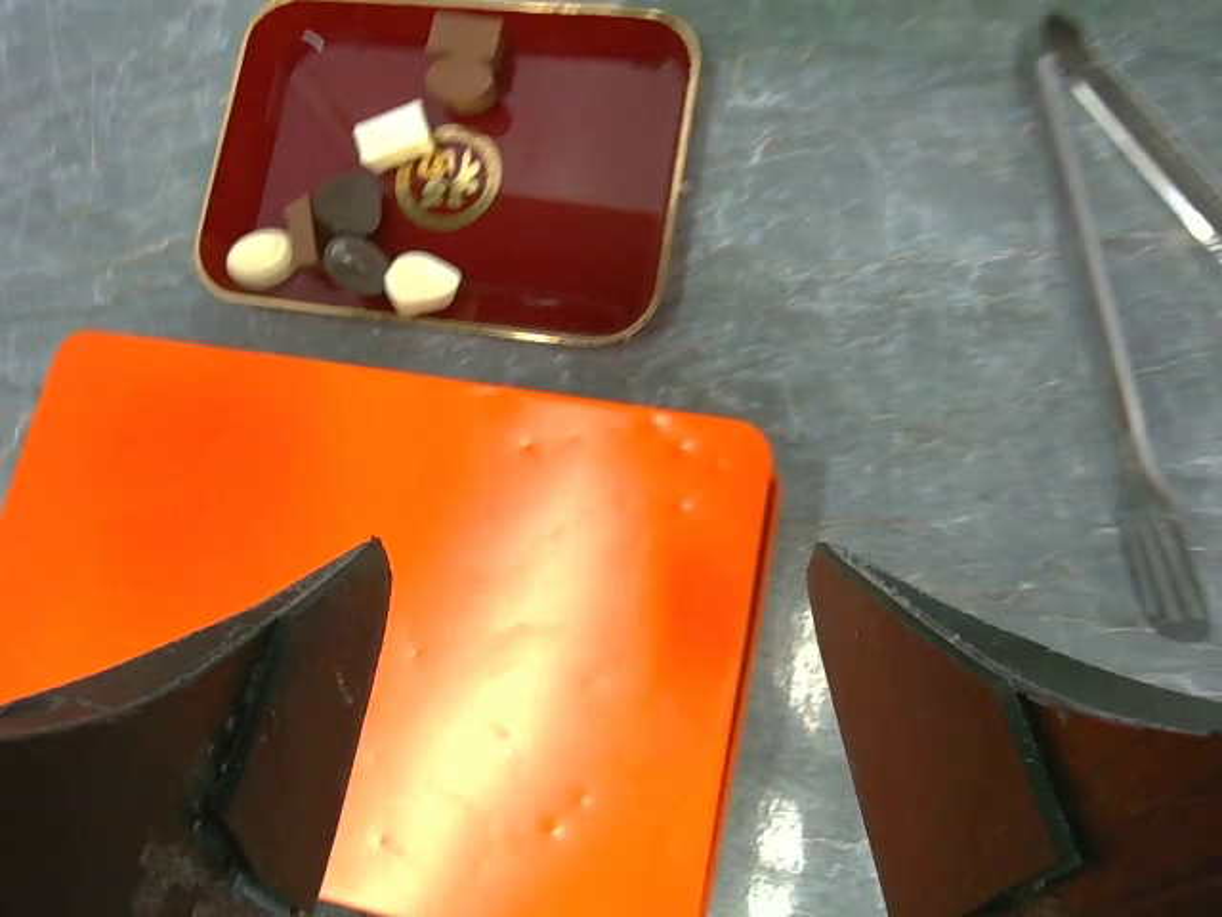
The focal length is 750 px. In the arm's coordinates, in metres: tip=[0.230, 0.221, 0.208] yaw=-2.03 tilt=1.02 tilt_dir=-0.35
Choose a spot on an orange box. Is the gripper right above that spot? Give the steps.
Orange box: at (579, 543)
Where the gripper would land: (659, 566)
Offset right in the picture ≈ -0.030 m
Offset up in the picture ≈ 0.009 m
Picture right, in the arm's axes = (cos(yaw), sin(yaw)) = (cos(-2.03), sin(-2.03)) = (-0.443, -0.896)
Picture up, in the arm's axes = (-sin(yaw), cos(yaw)) = (0.896, -0.443)
Move = offset right * picture right + offset up * picture up = -0.030 * (-0.443, -0.896) + 0.009 * (0.896, -0.443) = (0.021, 0.023) m
Goal = tip + move = (0.230, 0.221) + (0.021, 0.023) = (0.251, 0.244) m
Length of the move = sqrt(0.021^2 + 0.023^2) = 0.031 m
Lined up (within 0.02 m)? 0.031 >= 0.02, so no
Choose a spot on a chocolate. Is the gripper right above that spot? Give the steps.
Chocolate: at (354, 262)
Where the gripper would land: (659, 566)
Offset right in the picture ≈ -0.151 m
Offset up in the picture ≈ 0.147 m
Picture right, in the arm's axes = (cos(yaw), sin(yaw)) = (cos(-2.03), sin(-2.03)) = (-0.443, -0.896)
Picture up, in the arm's axes = (-sin(yaw), cos(yaw)) = (0.896, -0.443)
Move = offset right * picture right + offset up * picture up = -0.151 * (-0.443, -0.896) + 0.147 * (0.896, -0.443) = (0.199, 0.070) m
Goal = tip + move = (0.230, 0.221) + (0.199, 0.070) = (0.429, 0.291) m
Length of the move = sqrt(0.199^2 + 0.070^2) = 0.211 m
Lined up (within 0.02 m)? 0.211 >= 0.02, so no
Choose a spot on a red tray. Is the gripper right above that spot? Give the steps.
Red tray: at (583, 142)
Where the gripper would land: (659, 566)
Offset right in the picture ≈ -0.042 m
Offset up in the picture ≈ 0.210 m
Picture right, in the arm's axes = (cos(yaw), sin(yaw)) = (cos(-2.03), sin(-2.03)) = (-0.443, -0.896)
Picture up, in the arm's axes = (-sin(yaw), cos(yaw)) = (0.896, -0.443)
Move = offset right * picture right + offset up * picture up = -0.042 * (-0.443, -0.896) + 0.210 * (0.896, -0.443) = (0.207, -0.055) m
Goal = tip + move = (0.230, 0.221) + (0.207, -0.055) = (0.437, 0.166) m
Length of the move = sqrt(0.207^2 + (-0.055)^2) = 0.214 m
Lined up (within 0.02 m)? 0.214 >= 0.02, so no
